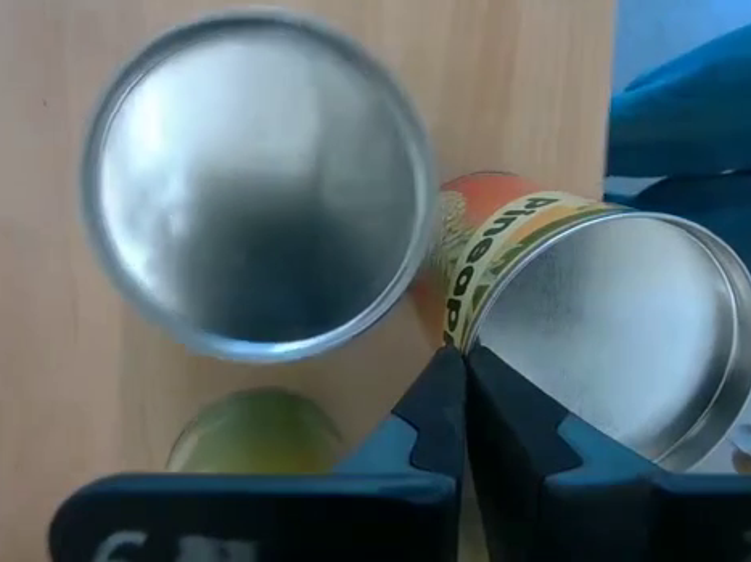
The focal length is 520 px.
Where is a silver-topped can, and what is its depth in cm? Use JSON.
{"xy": [259, 175], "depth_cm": 10.5}
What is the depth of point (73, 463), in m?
0.313
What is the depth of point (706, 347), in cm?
13.1
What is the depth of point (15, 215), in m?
0.294
